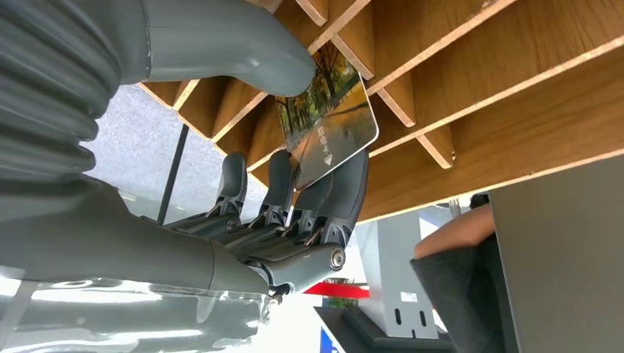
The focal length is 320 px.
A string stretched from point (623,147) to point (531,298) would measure 6.8 centimetres.
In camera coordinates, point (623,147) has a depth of 10.9 centimetres.
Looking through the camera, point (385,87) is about 14.0 centimetres away.
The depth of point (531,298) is 13.4 centimetres.
